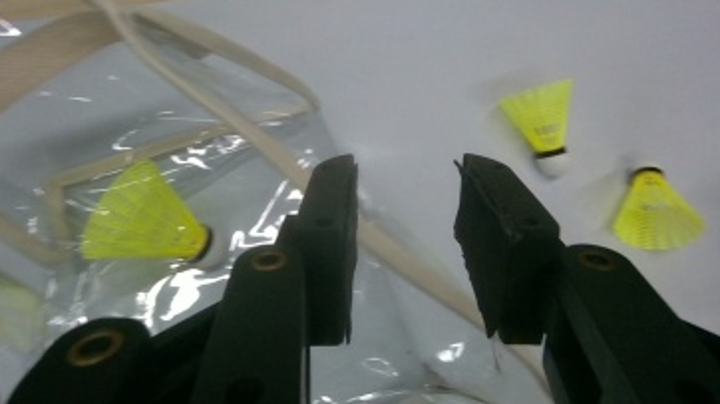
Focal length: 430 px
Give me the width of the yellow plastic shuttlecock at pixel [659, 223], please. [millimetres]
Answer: 60 mm
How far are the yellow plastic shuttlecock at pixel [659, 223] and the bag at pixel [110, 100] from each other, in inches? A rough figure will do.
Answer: 19 in
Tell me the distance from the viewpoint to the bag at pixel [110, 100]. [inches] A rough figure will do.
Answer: 13 in
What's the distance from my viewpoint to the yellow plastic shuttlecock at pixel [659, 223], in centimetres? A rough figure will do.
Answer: 39 cm
